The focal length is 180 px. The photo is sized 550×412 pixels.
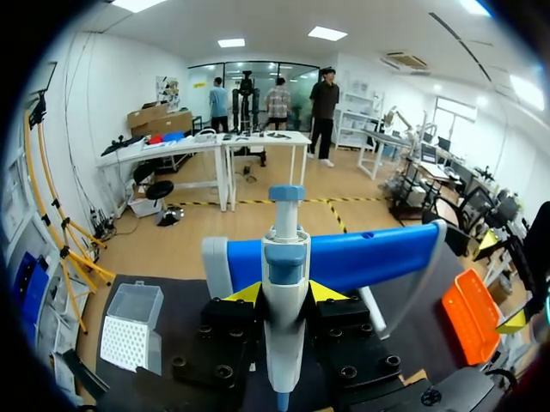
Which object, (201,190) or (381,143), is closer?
(201,190)

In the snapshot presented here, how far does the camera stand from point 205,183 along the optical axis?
2006mm

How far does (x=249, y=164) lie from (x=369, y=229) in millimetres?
2115

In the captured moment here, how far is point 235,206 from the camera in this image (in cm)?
196.1

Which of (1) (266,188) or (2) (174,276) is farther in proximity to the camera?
(1) (266,188)

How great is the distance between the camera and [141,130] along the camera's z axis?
6.521ft

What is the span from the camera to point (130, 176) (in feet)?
6.588

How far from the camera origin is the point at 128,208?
1789 millimetres

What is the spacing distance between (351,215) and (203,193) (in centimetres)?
180.8

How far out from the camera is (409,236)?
174 millimetres

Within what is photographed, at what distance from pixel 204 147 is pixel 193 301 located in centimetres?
138.9

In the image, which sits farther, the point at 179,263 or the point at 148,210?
the point at 148,210

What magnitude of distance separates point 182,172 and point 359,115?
4.064m

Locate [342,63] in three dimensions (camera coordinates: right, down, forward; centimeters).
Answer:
(138.7, -359.4, 305.4)

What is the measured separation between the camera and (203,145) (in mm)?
1378

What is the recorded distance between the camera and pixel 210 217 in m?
1.780

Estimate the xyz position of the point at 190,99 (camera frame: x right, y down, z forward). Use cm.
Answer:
(-280.0, -347.0, 411.4)
